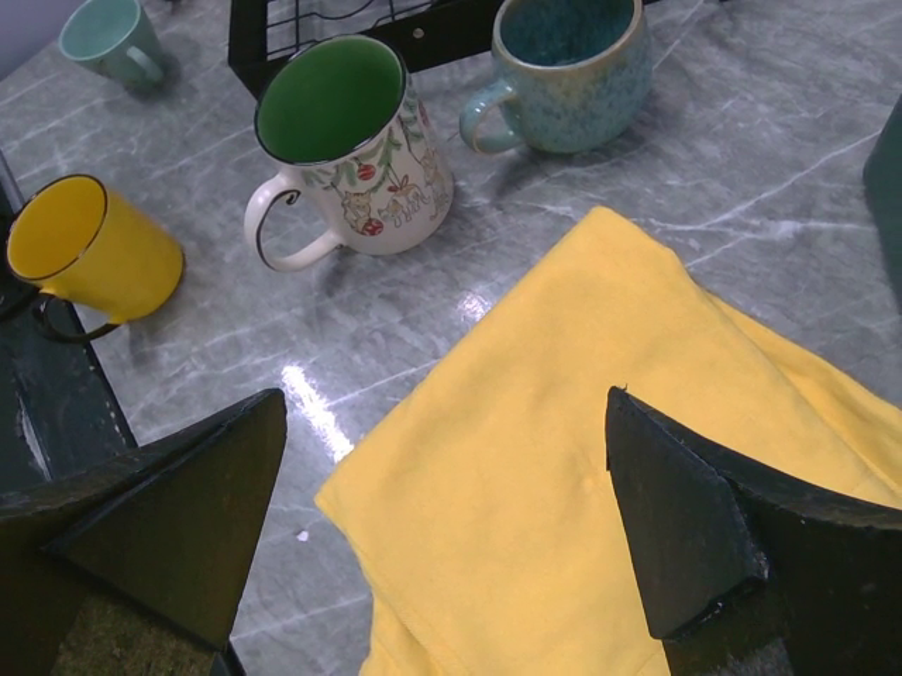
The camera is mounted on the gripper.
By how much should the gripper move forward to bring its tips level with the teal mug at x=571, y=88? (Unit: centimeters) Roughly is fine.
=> 25 centimeters
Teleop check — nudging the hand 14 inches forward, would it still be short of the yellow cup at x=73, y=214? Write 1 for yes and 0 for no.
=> 0
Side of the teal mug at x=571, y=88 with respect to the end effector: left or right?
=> Right
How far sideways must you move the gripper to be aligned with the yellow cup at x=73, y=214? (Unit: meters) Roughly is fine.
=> Left 0.30 meters
